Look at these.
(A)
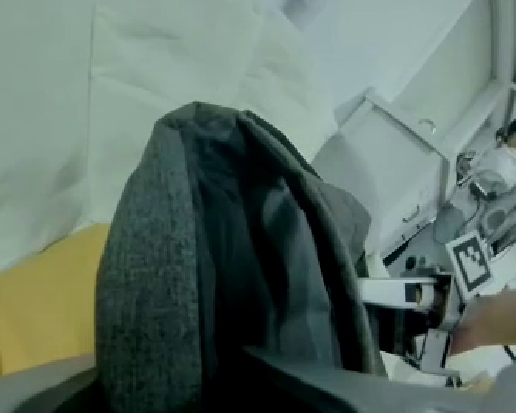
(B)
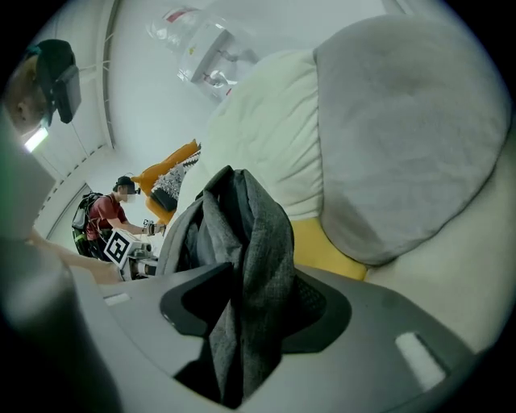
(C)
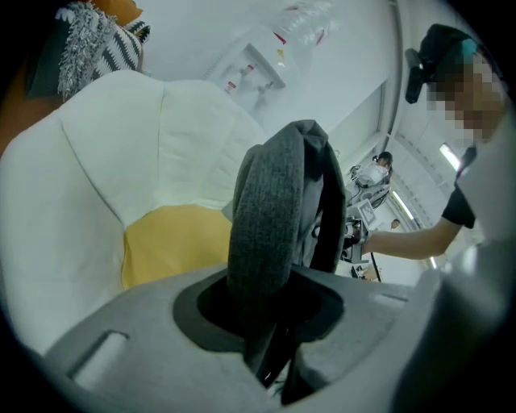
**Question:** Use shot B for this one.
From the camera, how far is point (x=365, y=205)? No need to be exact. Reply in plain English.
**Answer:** Point (x=365, y=205) sits about 4 in away.

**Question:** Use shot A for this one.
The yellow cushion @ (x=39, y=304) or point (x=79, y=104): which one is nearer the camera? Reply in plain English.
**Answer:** The nearer one is the yellow cushion @ (x=39, y=304).

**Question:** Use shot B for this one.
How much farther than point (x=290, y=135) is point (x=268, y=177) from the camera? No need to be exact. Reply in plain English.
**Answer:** 3 in farther.

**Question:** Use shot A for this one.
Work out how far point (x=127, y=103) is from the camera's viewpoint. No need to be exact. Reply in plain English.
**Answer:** I'd say 8 in.

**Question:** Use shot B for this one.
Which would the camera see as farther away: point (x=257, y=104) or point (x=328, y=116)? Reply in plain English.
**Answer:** Point (x=257, y=104) is farther.

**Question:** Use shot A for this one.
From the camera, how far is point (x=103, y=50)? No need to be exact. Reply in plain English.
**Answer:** Point (x=103, y=50) sits about 7 in away.

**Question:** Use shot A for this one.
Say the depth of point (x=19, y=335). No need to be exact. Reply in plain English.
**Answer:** Somewhere near 3 in.

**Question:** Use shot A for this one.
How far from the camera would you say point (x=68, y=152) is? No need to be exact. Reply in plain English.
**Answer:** Somewhere near 7 in.

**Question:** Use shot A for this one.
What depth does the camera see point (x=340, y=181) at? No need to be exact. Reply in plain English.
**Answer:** It's 17 in away.

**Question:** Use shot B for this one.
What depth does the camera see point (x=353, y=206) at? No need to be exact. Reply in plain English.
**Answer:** Its depth is about 5 in.

